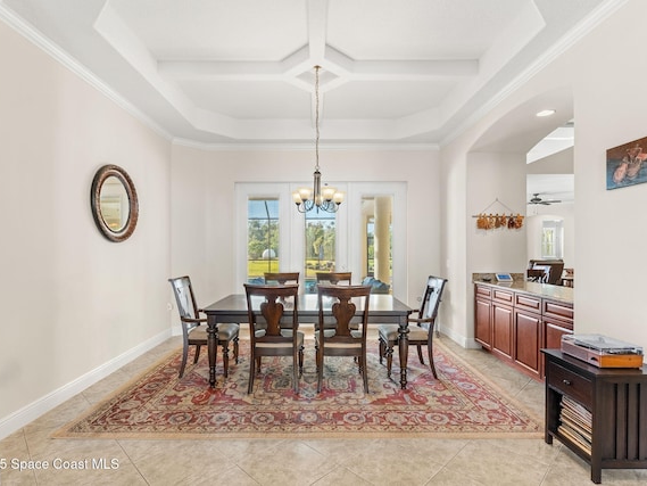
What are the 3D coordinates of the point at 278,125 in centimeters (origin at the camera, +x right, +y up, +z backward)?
(-69, 177, -539)

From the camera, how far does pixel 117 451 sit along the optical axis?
229 cm

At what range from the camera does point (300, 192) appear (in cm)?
386

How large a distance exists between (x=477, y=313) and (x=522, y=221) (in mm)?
1312

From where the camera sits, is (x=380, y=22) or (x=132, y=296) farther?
(x=132, y=296)

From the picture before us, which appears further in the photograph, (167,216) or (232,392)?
(167,216)

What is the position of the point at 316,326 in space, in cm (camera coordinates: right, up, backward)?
(-7, -86, -368)

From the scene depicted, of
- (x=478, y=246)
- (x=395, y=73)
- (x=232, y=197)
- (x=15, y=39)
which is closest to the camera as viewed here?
(x=15, y=39)

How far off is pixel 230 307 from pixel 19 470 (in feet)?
5.66

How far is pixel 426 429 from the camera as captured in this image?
252cm

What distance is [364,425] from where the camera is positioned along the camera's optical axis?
2.57m

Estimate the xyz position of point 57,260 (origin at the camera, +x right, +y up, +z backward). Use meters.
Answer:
(-2.21, -0.14, -2.98)

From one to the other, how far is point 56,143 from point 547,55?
4.15m

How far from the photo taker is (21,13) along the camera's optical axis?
2504 mm

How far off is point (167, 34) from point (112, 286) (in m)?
2.52

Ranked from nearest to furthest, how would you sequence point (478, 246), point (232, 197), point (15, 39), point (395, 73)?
point (15, 39)
point (395, 73)
point (478, 246)
point (232, 197)

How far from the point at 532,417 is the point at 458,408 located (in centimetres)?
53

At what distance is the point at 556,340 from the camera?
3062 millimetres

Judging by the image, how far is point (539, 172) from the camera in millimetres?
7134

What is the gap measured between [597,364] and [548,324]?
4.20 feet

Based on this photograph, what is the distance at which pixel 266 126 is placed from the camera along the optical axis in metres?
5.38

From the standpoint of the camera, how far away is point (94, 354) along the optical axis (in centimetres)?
345
